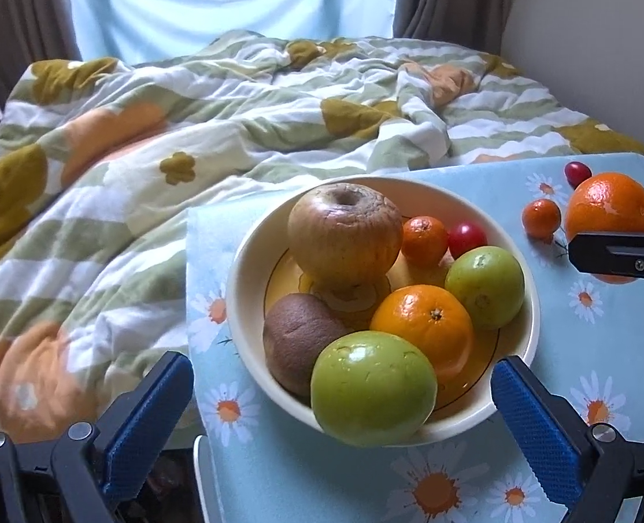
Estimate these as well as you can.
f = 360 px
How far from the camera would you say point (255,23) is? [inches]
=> 46.2 inches from the camera.
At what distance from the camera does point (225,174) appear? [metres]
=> It's about 0.621 metres away.
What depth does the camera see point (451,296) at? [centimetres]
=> Maybe 19.1 centimetres.
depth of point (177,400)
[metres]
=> Estimated at 0.101 metres.
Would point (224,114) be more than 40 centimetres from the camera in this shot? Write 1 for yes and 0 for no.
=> 1
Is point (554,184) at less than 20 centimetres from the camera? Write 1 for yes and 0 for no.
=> 0
